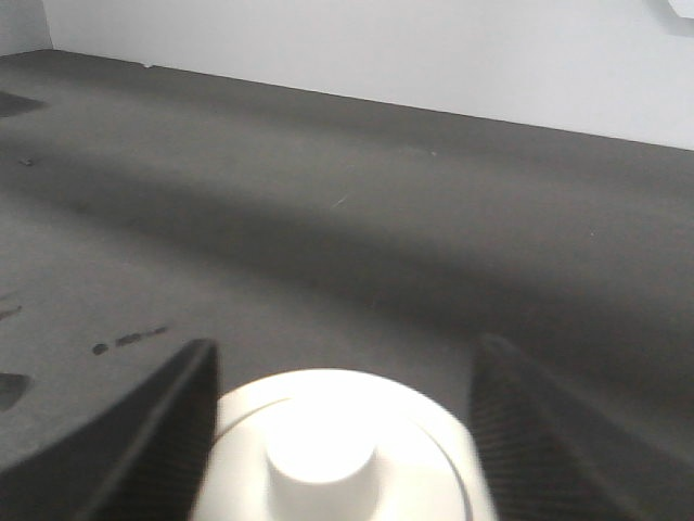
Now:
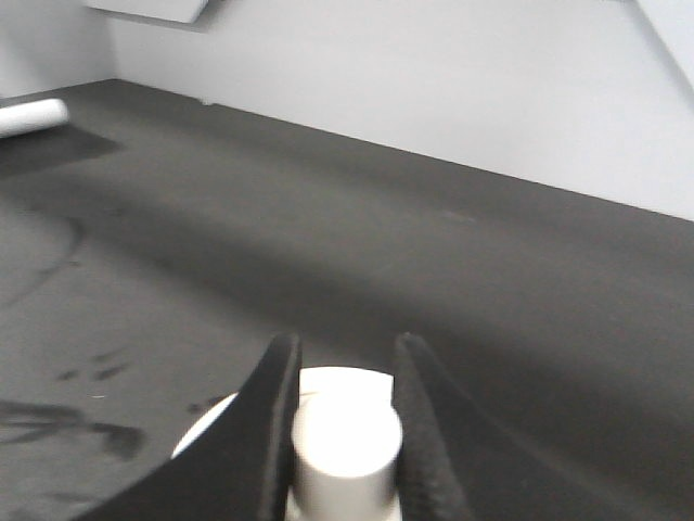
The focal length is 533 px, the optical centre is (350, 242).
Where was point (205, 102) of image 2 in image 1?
[145, 65]
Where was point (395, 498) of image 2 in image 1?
moved
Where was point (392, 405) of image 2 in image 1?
moved
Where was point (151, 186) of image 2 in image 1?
[73, 137]
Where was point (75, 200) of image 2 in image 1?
out of view
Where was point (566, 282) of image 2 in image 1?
[541, 206]
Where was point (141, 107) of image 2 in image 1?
[71, 71]
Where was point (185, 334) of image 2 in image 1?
[97, 275]
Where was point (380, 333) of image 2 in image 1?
[332, 263]
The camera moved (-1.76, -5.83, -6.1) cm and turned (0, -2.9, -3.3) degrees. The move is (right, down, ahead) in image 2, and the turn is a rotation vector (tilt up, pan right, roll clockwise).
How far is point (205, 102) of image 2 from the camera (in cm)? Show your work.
Same point in image 1: (145, 65)
Lens distortion: small
With the camera's turn undone = (145, 65) rotated by (0, 2.9, 3.3) degrees = (186, 58)
Disparity in y = 58 − 102 = -44 px
Pixels from centre = 58 − 242 = -184 px
Depth = (focal length × move down − pixels from centre × move ahead) ÷ disparity = (533 × (-5.83) − (-184) × (-6.1)) ÷ (-44) = (-3107.39 − 1122.4) ÷ (-44) = -4229.79 ÷ (-44) = 96.1 cm
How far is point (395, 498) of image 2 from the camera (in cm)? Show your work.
Same point in image 1: it moved, so can't triangulate
Depth ≈ 10.8 cm
